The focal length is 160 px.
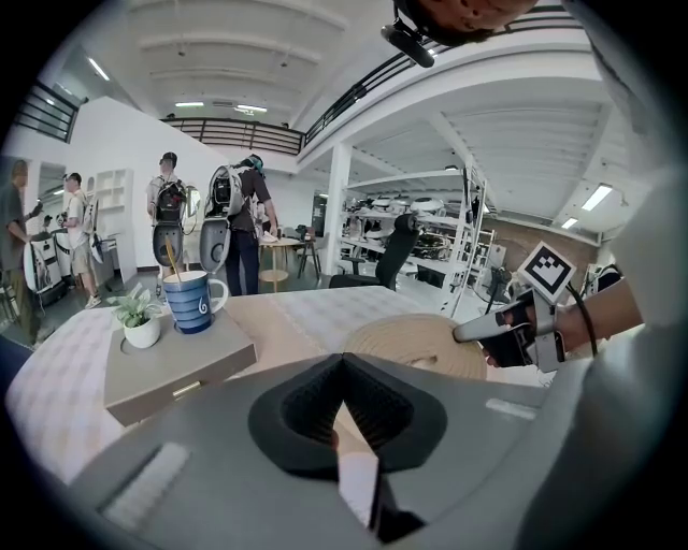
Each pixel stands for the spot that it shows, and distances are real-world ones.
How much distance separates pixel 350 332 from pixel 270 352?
17.9cm

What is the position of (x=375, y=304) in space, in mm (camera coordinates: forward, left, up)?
(514, -103, -100)

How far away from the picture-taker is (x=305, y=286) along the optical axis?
2368 mm

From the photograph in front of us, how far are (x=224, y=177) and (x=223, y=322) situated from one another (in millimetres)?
1373

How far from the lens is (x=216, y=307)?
0.250 meters

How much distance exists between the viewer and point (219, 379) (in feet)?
0.578

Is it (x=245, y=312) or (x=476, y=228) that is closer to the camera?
(x=245, y=312)

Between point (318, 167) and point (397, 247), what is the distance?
13.530ft

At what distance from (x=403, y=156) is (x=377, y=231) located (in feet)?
6.985

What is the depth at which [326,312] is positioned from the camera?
1.426 feet

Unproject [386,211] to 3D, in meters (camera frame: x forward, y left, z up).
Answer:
(1.887, -0.522, 0.772)

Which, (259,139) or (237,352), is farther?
(259,139)

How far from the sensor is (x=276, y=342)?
295mm

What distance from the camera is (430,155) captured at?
98.95 inches

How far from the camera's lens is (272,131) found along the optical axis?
3439mm

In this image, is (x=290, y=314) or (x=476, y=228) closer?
(x=290, y=314)

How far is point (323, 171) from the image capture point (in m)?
4.616

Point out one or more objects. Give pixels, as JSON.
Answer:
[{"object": "box", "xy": [177, 371]}, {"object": "mat", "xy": [414, 338]}]
